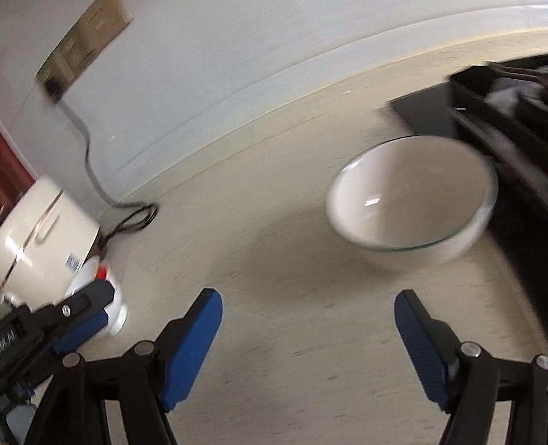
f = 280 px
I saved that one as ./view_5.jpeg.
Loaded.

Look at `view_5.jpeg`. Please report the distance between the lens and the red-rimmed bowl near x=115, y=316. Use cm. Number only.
30.1
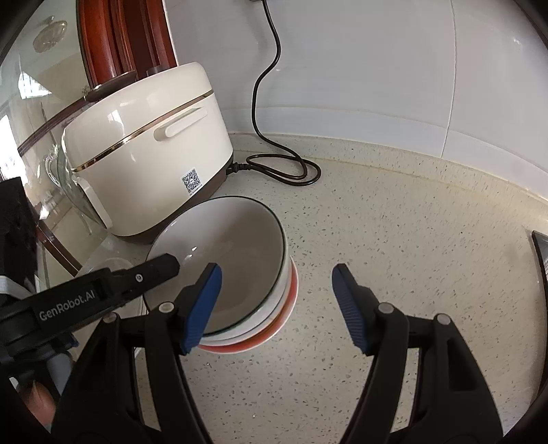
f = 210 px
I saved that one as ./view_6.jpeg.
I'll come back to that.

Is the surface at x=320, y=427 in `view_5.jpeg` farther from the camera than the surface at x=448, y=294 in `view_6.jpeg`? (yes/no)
No
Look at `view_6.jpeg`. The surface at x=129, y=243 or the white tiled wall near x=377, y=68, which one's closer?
white tiled wall near x=377, y=68
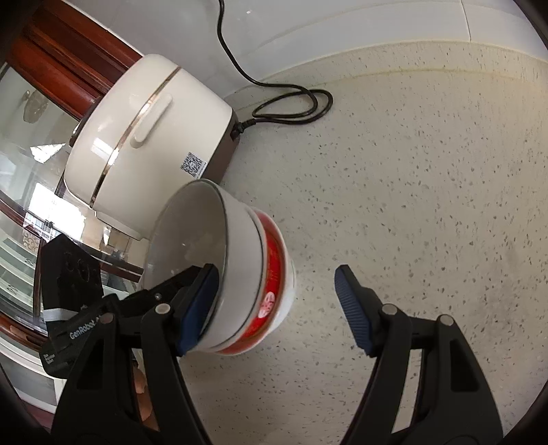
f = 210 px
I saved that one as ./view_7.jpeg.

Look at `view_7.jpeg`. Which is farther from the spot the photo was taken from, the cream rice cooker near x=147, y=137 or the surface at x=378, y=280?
cream rice cooker near x=147, y=137
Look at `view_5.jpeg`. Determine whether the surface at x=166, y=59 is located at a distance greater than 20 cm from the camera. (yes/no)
Yes
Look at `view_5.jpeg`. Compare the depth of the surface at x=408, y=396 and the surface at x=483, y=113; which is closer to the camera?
surface at x=408, y=396
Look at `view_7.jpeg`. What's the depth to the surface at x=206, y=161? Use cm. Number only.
26.0
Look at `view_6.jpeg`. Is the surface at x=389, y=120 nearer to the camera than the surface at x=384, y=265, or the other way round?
surface at x=384, y=265
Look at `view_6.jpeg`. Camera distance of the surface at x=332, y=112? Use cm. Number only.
31.9
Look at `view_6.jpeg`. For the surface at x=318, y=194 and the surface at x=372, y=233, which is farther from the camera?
surface at x=318, y=194
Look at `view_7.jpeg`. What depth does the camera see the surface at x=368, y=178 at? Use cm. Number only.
16.7
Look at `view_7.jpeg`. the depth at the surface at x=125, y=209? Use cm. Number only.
22.3
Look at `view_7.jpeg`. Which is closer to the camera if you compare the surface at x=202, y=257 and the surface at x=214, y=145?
surface at x=202, y=257
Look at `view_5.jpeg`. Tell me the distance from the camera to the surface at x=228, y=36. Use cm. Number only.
35.6
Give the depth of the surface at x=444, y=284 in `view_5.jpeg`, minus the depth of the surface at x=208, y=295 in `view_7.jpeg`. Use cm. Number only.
6.2
